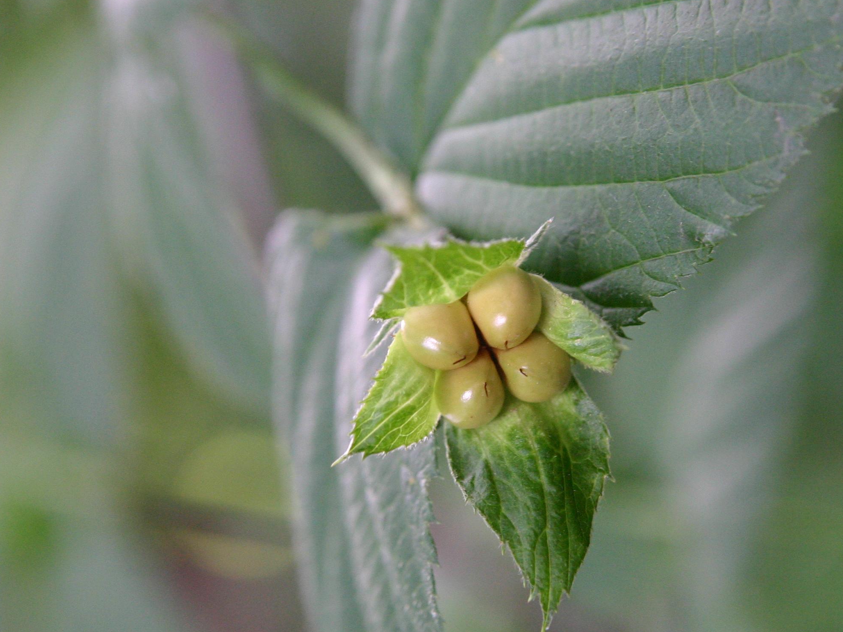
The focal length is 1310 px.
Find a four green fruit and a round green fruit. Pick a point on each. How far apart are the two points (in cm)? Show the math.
Four green fruit: at (476, 364), depth ≈ 10.6 cm
Round green fruit: at (506, 306), depth ≈ 10.3 cm
Gap across the image ≈ 0.5 cm
Depth gap = 10.6 - 10.3 = 0.3 cm
Total distance = √(gap across the image² + depth gap²) = √(0.5² + 0.3²) = 0.6 cm
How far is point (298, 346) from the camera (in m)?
0.130
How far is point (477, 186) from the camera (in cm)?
12.4
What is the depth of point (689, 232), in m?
0.105
